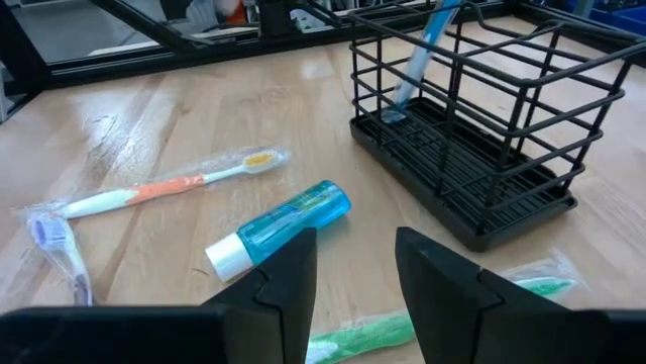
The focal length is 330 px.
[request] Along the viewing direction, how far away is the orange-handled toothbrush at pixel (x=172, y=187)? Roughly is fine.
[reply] 257 mm.
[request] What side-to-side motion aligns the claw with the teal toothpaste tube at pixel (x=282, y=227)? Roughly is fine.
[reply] Something like 35 mm to the left.
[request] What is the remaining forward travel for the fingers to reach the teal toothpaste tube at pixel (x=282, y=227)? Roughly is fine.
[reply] Close to 74 mm.
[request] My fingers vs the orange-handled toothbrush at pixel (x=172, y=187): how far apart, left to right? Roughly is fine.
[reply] Best guess: 132 mm to the left.
